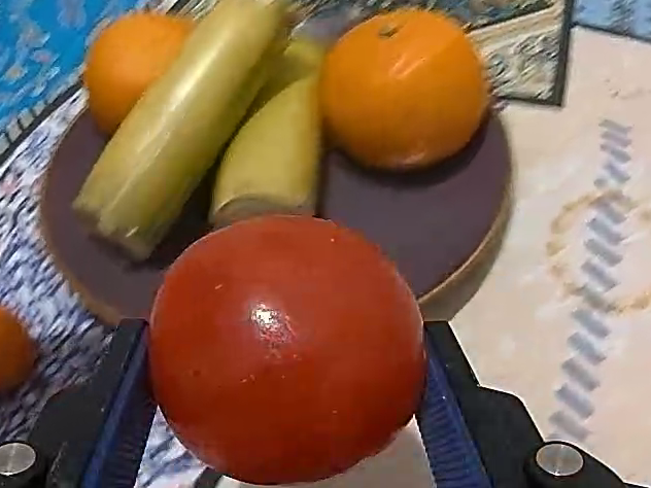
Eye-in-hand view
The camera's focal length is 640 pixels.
**What's the minimum gripper opening that fits around the red tomato at pixel column 283, row 326, in centimetres? Answer in JSON.**
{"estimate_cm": 4.5}

**Tell me the distance between the dark round plate at pixel column 438, row 219 and the red tomato at pixel column 283, row 326. [centimetres] Answer in JSON.**
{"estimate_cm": 14.8}

**For my depth test, please say which of the dark round plate at pixel column 438, row 219 and the red tomato at pixel column 283, row 326 is the farther object. Answer in JSON.**
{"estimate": "dark round plate"}

